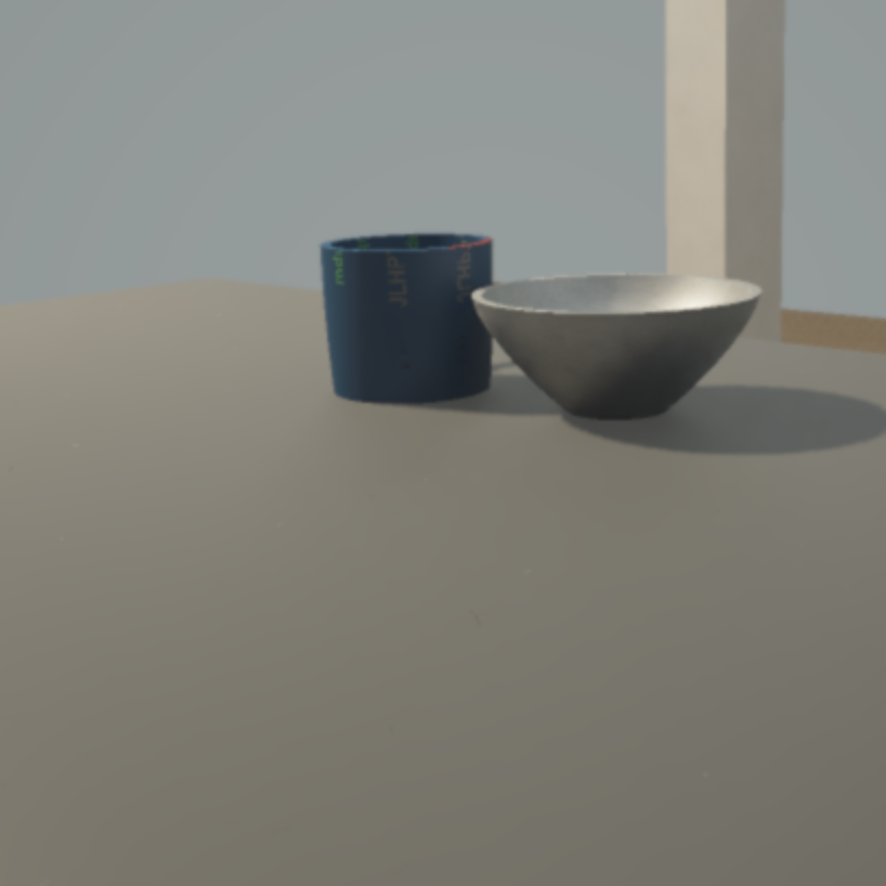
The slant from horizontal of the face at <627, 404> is 44°.
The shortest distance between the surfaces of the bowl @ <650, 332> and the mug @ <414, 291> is 1 centimetre.
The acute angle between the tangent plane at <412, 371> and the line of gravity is 4°.
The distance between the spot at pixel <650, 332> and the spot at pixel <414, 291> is 13 centimetres.
